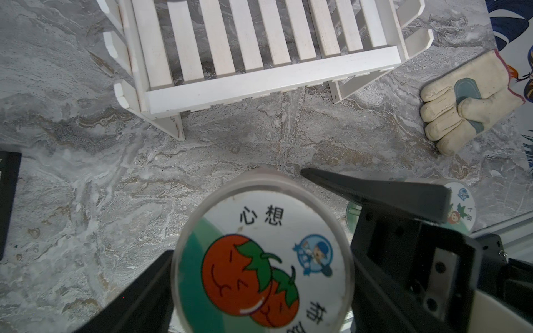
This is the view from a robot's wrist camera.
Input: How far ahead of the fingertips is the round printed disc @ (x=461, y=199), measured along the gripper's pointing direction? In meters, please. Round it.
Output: Around 0.16 m forward.
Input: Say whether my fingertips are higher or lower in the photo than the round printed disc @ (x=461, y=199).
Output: In the photo, the fingertips appear lower than the round printed disc @ (x=461, y=199).
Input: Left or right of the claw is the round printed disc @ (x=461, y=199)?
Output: Looks like right.
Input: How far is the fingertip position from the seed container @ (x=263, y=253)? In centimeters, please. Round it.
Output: The gap is 2 cm.
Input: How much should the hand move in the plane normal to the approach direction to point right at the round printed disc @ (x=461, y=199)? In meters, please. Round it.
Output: It's 0.30 m right and 0.09 m down in the gripper's frame.
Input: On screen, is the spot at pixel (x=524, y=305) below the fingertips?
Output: Yes.
